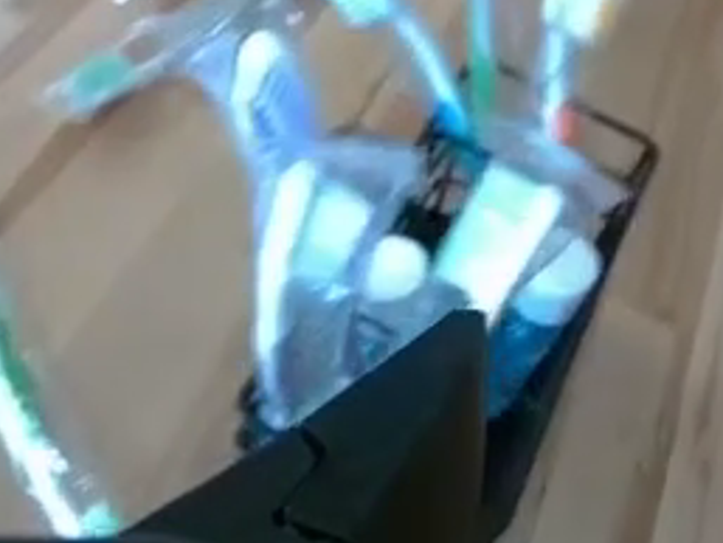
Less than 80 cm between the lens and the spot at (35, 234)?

Yes

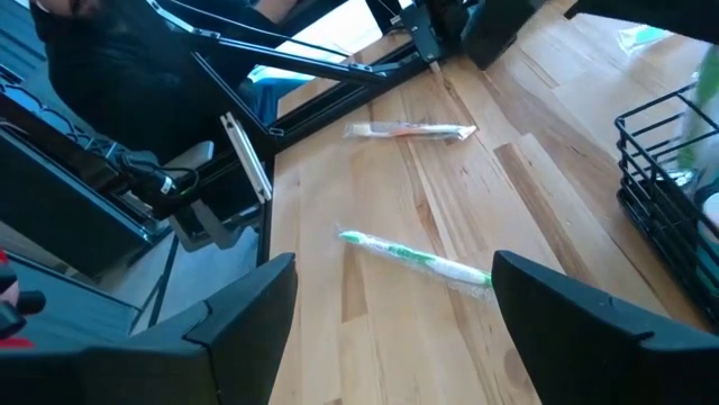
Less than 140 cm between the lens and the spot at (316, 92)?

Yes

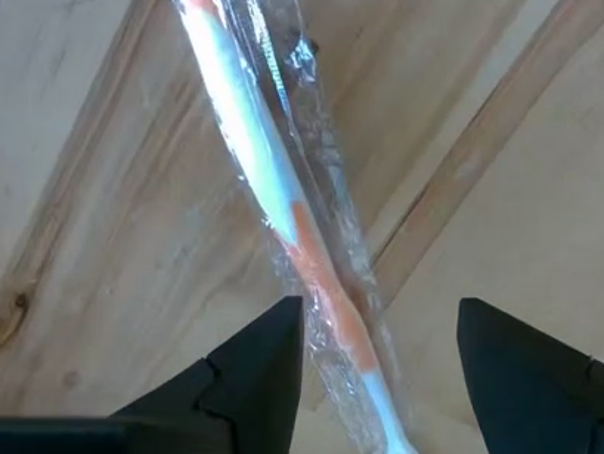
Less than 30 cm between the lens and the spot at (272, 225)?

Yes

